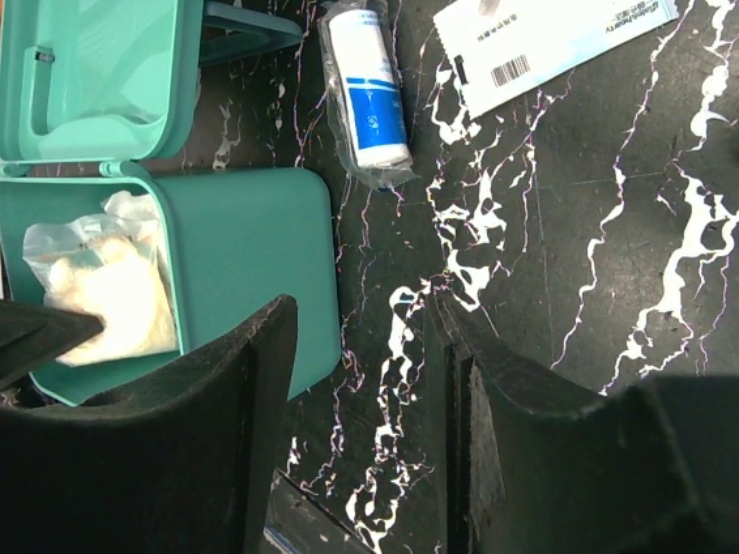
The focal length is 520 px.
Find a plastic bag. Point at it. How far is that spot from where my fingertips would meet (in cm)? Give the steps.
Where the fingertips would meet: at (359, 303), depth ≈ 14.9 cm
Plastic bag: at (355, 38), depth ≈ 27.4 cm
Ahead = object depth − fingertip depth = 27.4 − 14.9 = 12.5 cm
Right of the fingertips ≈ -0.9 cm
Down from the fingertips ≈ -12.7 cm
Total distance = √(ahead² + right² + down²) = √(12.5² + (-0.9)² + (-12.7)²) = 17.8 cm
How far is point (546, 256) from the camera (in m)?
0.264
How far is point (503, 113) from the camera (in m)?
0.263
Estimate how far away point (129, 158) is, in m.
0.252
